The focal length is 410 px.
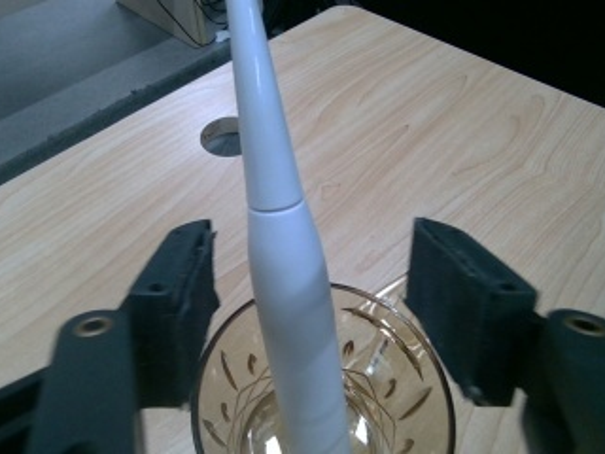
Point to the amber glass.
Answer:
[397,377]

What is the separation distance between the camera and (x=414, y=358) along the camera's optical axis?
143mm

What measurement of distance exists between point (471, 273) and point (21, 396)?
0.079 m

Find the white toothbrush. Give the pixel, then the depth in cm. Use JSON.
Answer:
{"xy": [286, 235], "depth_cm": 10.9}

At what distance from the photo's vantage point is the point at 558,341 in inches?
2.59

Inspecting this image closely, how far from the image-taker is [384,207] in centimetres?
29.8

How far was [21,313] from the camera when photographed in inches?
9.31

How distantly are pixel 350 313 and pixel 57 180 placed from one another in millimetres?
262

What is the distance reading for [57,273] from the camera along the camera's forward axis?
25.4cm

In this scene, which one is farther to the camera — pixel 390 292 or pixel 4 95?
pixel 4 95

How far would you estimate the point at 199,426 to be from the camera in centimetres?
9.8

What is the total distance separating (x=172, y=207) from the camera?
0.952 ft

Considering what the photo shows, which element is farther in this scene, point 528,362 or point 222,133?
point 222,133

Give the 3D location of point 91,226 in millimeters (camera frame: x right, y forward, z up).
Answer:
(-148, 277, 1)

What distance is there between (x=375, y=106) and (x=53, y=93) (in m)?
1.351

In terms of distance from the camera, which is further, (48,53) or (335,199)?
(48,53)

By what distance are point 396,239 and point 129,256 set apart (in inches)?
7.01

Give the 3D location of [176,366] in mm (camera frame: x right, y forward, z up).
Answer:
(-22, 71, -25)

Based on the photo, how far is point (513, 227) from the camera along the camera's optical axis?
290 millimetres
